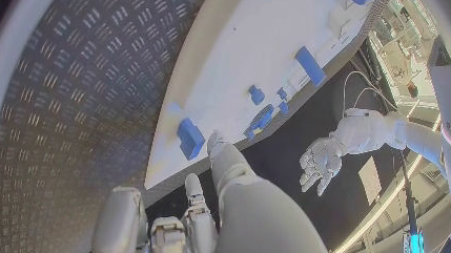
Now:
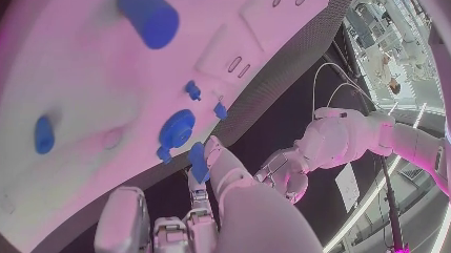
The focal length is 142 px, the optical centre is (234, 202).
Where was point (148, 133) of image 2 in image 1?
[251, 116]
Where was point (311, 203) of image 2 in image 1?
[337, 192]
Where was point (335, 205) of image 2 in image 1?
[358, 197]
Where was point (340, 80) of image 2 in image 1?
[364, 85]
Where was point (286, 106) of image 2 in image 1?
[317, 104]
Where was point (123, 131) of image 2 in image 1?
[247, 110]
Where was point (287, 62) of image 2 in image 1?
[325, 72]
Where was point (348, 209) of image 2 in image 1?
[370, 202]
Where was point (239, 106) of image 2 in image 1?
[289, 104]
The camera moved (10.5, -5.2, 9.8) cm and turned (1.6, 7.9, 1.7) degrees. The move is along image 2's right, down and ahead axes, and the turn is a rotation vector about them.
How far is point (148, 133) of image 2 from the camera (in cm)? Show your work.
Same point in image 1: (251, 116)
Lens distortion: too large to triangulate
Estimated depth ≈ 15.6 cm
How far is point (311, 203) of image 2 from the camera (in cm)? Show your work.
Same point in image 1: (337, 192)
Lens distortion: too large to triangulate
Estimated depth ≈ 101.9 cm
